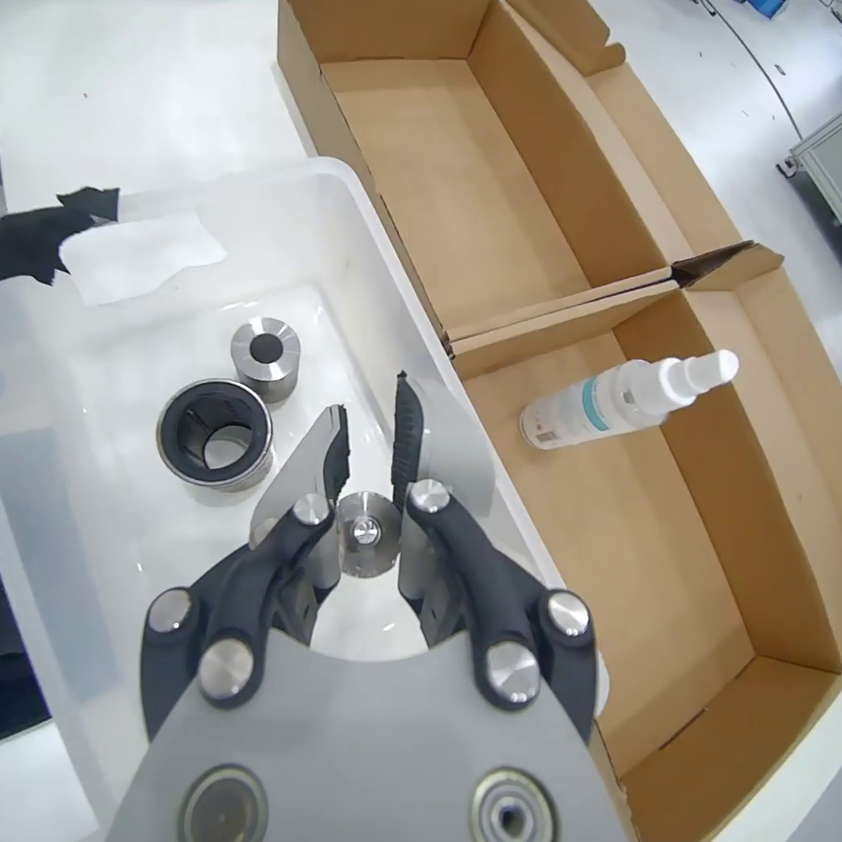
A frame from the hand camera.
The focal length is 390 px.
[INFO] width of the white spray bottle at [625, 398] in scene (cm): 3.9
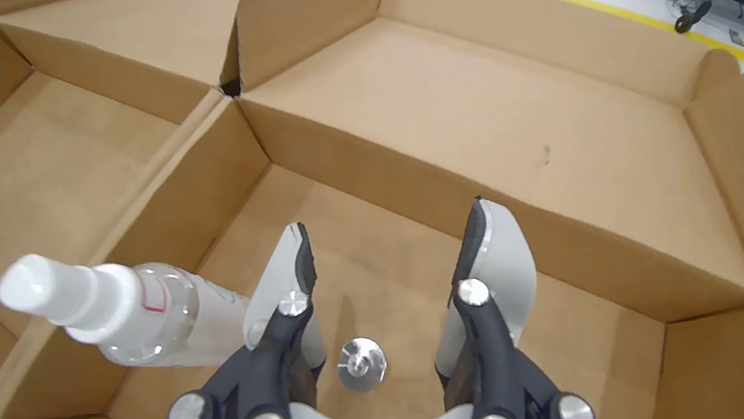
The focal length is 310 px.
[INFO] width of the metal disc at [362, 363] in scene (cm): 2.3
